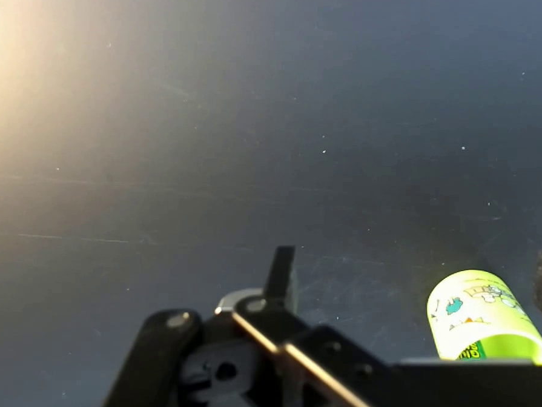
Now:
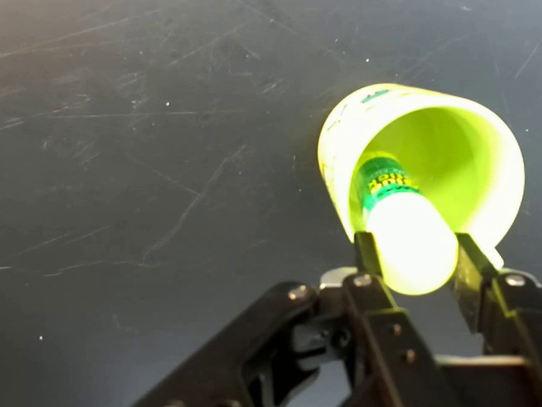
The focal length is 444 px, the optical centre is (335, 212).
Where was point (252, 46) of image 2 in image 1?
[374, 278]
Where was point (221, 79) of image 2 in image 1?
[362, 298]
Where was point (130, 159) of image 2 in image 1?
hidden
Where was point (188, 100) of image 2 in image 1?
[347, 313]
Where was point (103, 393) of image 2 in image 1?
out of view
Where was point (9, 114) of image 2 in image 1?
hidden
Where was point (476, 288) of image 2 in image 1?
on the gripper
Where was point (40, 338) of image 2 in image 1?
out of view
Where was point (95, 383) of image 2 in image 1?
out of view
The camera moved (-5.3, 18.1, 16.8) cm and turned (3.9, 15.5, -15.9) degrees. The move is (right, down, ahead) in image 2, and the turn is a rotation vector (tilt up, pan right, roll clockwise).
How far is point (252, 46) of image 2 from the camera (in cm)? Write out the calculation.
In image 1: (374, 278)
Lens distortion: small
Corrected for the turn = (374, 278) rotated by (-3.9, -15.5, 15.9) degrees = (229, 302)
Shift in y = 302 - 46 = 256 px
Pixels from centre = 302 - 212 = 90 px
Depth = (focal length * move down - pixels from centre * move ahead) / shift = (444 * 18.1 - 90 * 16.8) / 256 = (8036.4 - 1512) / 256 = 6524.4 / 256 = 25.5 cm
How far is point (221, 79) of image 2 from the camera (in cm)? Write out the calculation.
In image 1: (362, 298)
Lens distortion: small
Corrected for the turn = (362, 298) rotated by (-3.9, -15.5, 15.9) degrees = (211, 320)
Shift in y = 320 - 79 = 241 px
Pixels from centre = 320 - 212 = 108 px
Depth = (focal length * move down - pixels from centre * move ahead) / shift = (444 * 18.1 - 108 * 16.8) / 241 = (8036.4 - 1814.4) / 241 = 6222 / 241 = 25.8 cm
